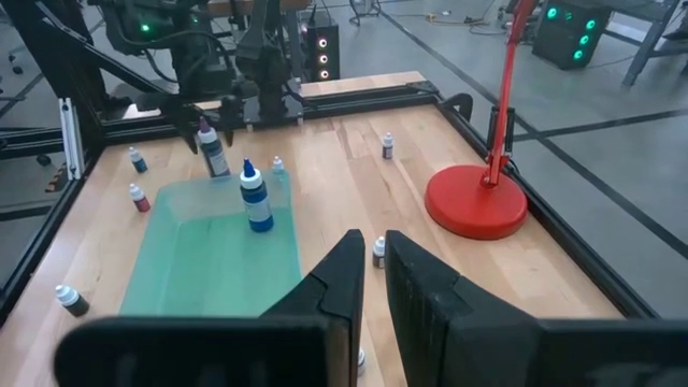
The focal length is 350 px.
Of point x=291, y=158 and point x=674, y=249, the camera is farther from point x=674, y=249.
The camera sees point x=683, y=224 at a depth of 1.8 m.
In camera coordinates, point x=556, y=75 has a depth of 3.2 m.
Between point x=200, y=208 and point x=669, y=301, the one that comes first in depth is point x=200, y=208.
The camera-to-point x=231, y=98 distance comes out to 0.6 m.
